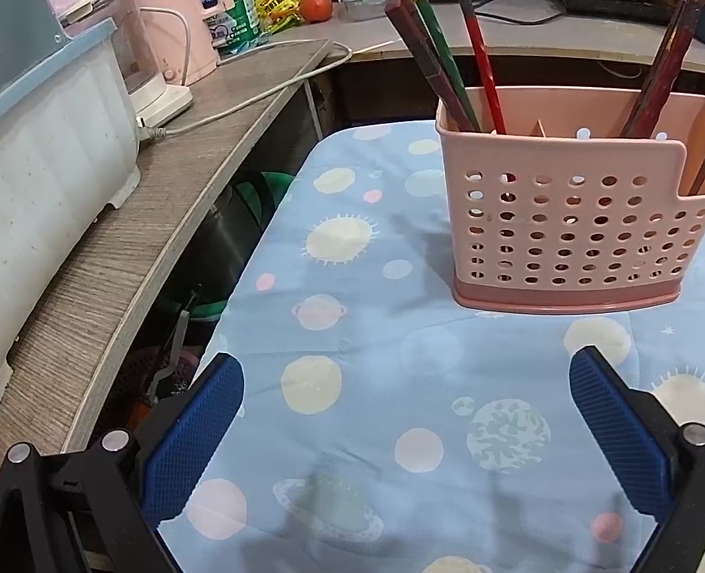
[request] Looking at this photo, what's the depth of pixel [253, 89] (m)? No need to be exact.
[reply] 0.51 m.
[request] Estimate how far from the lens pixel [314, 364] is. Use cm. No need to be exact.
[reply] 30 cm.
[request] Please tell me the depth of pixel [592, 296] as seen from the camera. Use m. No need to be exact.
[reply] 0.25 m.
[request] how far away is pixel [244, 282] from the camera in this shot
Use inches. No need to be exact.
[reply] 15 in.
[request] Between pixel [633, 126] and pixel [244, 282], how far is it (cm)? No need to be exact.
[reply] 34 cm.
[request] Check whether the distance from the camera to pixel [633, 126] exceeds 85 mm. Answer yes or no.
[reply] Yes.
